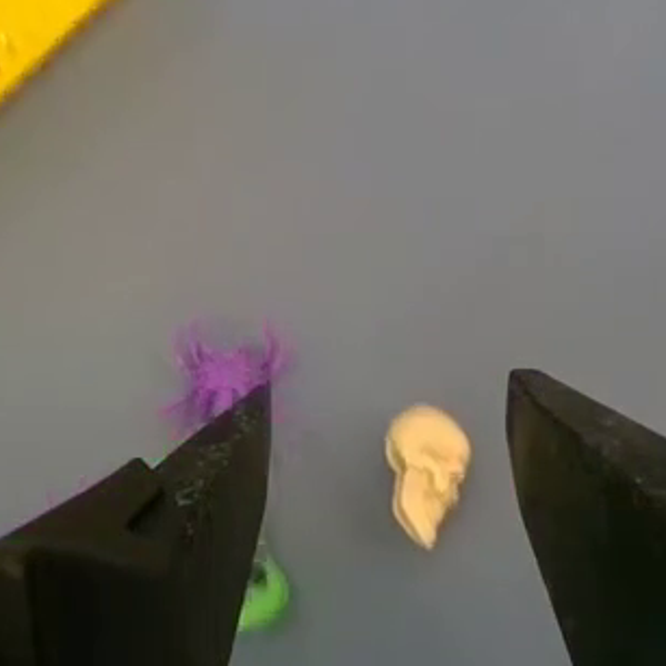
Project the centers of the purple spider and the cream skull onto the image's horizontal axis. Which end of the resulting interval, left or right, comes from the cream skull?
right

If the robot pushed the cream skull sideways toward the purple spider, would it push to the right or left, as seen by the camera?
left

